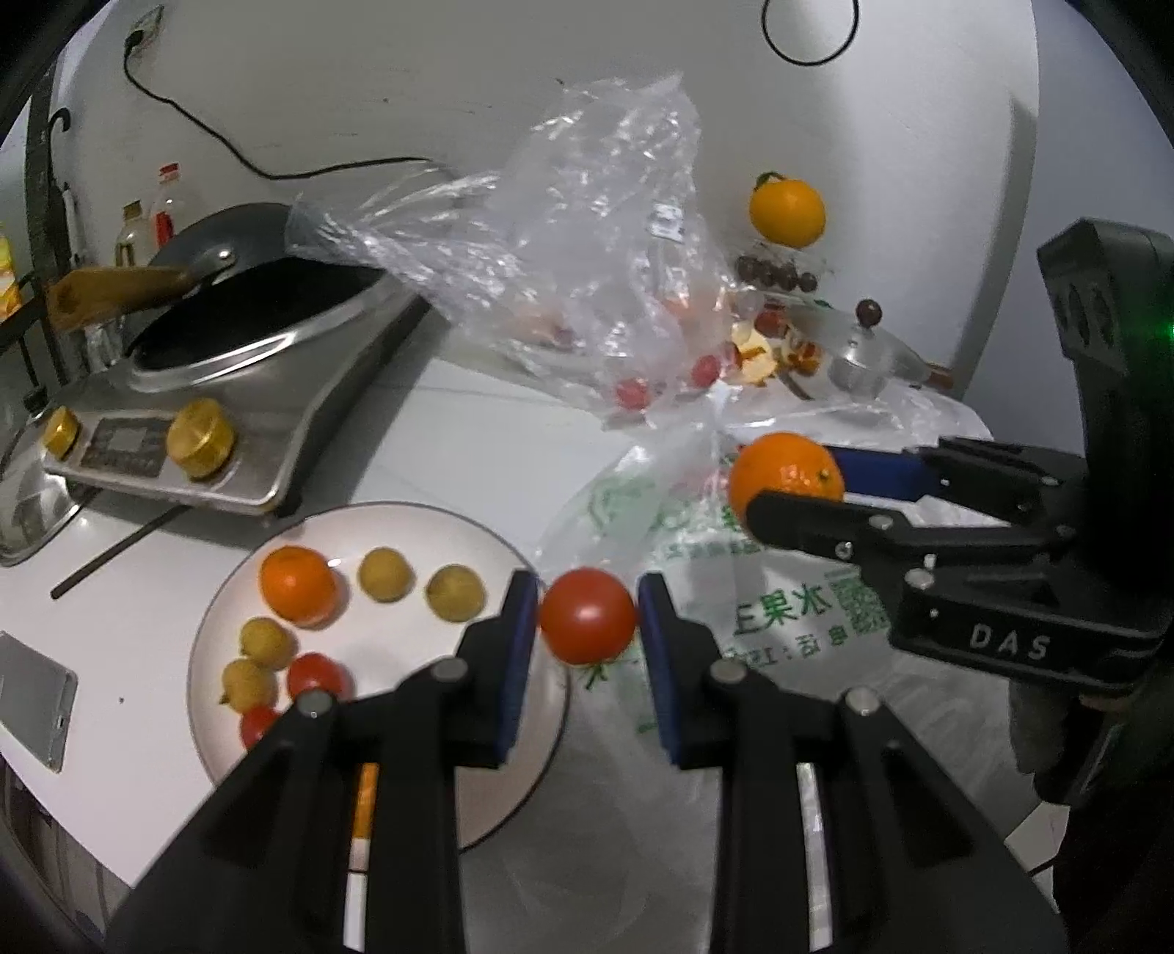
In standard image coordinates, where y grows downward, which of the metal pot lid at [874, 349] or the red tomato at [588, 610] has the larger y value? the red tomato
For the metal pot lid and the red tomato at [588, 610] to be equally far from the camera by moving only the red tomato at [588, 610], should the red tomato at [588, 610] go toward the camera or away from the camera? away from the camera
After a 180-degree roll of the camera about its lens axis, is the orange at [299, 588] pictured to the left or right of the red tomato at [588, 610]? right
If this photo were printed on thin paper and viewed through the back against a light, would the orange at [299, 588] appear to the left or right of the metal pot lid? right
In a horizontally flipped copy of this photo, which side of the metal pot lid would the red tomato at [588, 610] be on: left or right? right
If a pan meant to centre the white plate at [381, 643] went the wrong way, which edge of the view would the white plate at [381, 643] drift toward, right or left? left
